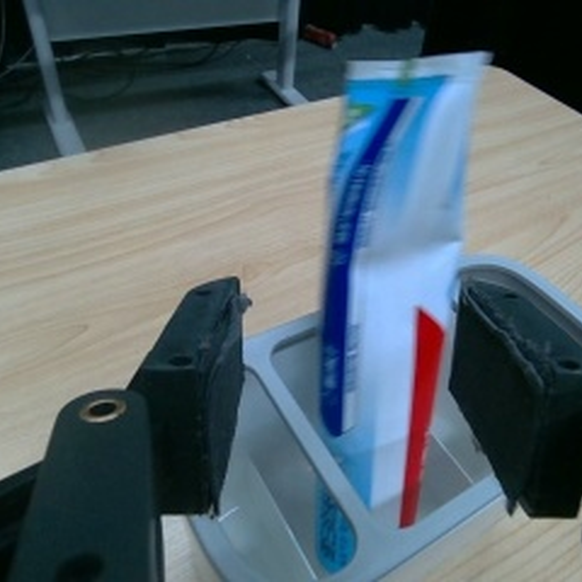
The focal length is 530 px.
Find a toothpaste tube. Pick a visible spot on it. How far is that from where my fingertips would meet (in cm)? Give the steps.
Where the fingertips would meet: pixel (343, 326), depth ≈ 11.4 cm
Toothpaste tube: pixel (394, 364), depth ≈ 14.1 cm
Forward = object depth − fingertip depth = 14.1 − 11.4 = 2.7 cm
Right of the fingertips ≈ 1.6 cm
Down from the fingertips ≈ 1.2 cm
Total distance = √(forward² + right² + down²) = √(2.7² + 1.6² + 1.2²) = 3.4 cm
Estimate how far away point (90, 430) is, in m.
0.063
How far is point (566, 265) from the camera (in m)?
0.380
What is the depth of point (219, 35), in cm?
197.0
